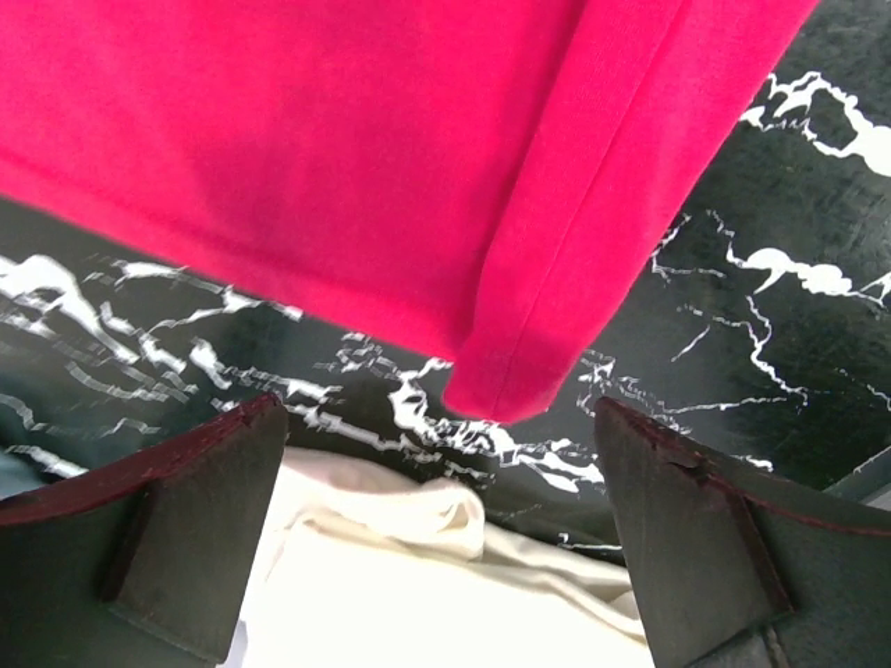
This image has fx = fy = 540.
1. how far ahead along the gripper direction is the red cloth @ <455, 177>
39 millimeters
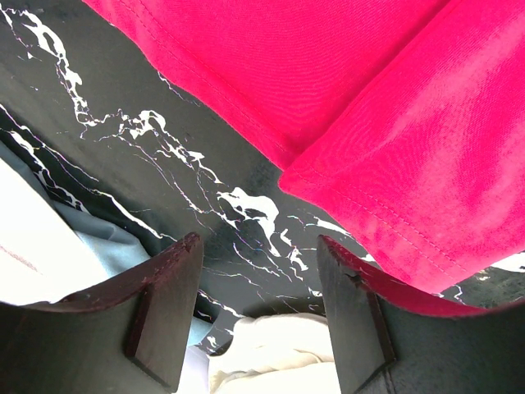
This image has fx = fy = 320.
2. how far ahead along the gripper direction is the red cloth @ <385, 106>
26 millimeters
